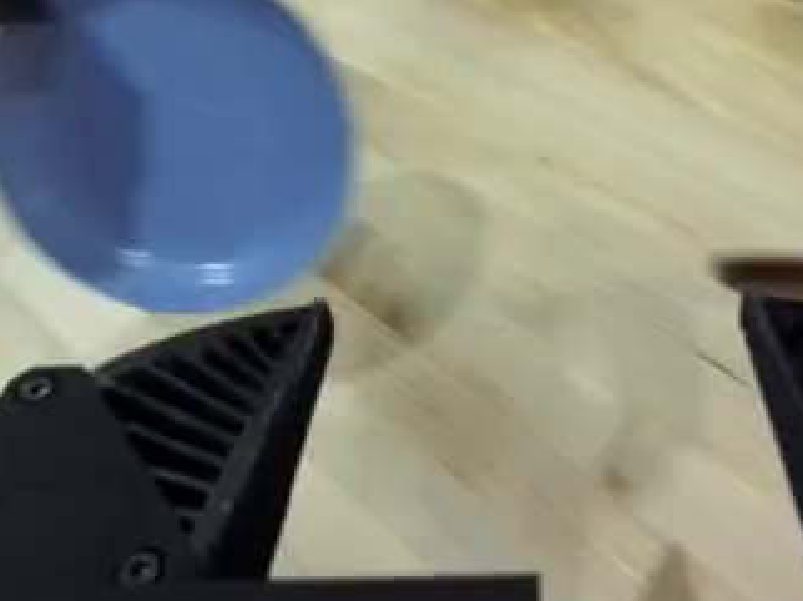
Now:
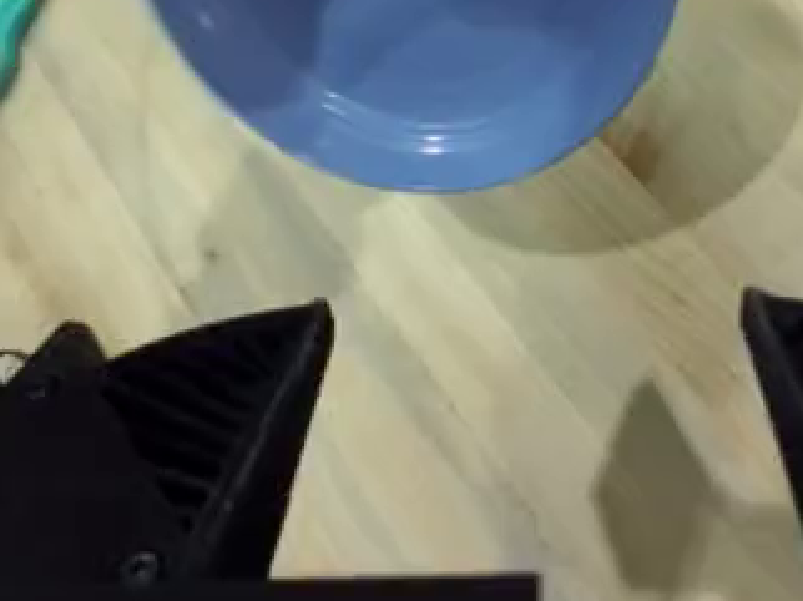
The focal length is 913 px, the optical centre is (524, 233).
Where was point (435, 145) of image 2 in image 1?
[223, 296]
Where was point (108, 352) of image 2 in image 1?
out of view
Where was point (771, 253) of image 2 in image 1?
[495, 362]
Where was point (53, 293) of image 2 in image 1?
out of view
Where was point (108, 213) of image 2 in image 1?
out of view
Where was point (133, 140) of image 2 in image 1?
out of view
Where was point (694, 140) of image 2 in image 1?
[429, 295]
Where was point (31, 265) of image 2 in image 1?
out of view
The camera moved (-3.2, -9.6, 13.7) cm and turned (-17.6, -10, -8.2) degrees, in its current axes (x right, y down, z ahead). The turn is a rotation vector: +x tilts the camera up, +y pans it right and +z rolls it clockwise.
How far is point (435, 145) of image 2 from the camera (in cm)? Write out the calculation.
In image 1: (223, 296)
Lens distortion: small
With the camera's turn undone = (223, 296) rotated by (17.6, 10, 8.2) degrees = (400, -18)
Disparity in y = -18 − 145 = -163 px
Pixels from centre = -18 − 233 = -251 px
Depth = (focal length × move down − pixels from centre × move ahead) / disparity = (913 × (-9.6) − (-251) × 13.7) / (-163) = (-8764.8 − (-3438.7)) / (-163) = -5326.1 / (-163) = 32.7 cm
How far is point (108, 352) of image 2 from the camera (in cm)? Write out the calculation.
In image 1: out of view, so can't triangulate
Depth by eye ≈ 53.2 cm
